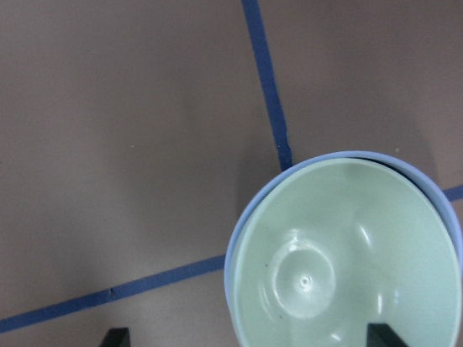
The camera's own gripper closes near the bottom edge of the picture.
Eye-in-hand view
In the wrist cam view, is the green bowl at pixel [344, 249] up or down from where the gripper points, and by how much (cm)? Answer in a sentence.
=> In the gripper's frame, the green bowl at pixel [344, 249]'s up/down displacement from the approach line is 0.9 centimetres up.
How much approach distance remains between the fingertips and the green bowl at pixel [344, 249] (cm)? Answer in a sentence.
=> The approach depth from the fingertips to the green bowl at pixel [344, 249] is about 10.6 centimetres.
